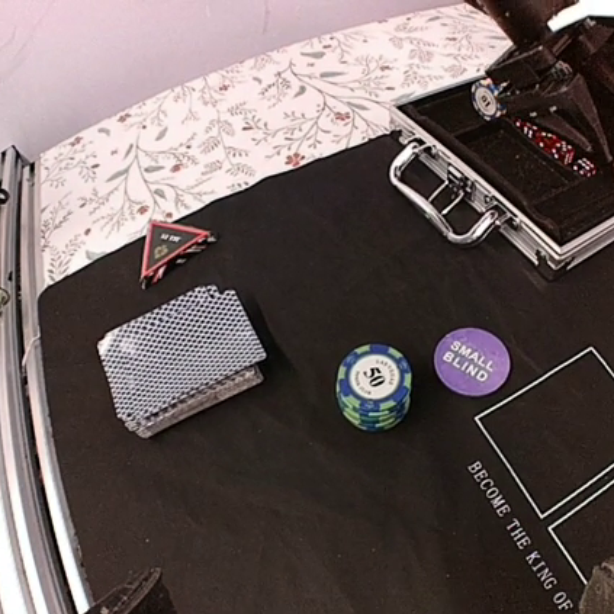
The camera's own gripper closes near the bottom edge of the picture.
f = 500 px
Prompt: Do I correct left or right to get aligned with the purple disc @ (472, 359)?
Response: Right.

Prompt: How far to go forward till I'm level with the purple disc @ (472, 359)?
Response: 205 millimeters.

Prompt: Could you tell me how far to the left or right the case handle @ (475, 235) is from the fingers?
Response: 71 millimeters right.

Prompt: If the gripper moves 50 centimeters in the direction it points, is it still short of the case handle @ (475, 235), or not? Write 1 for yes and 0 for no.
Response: 0

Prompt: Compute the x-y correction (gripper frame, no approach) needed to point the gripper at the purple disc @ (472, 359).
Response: 60 millimeters right, then 48 millimeters down.

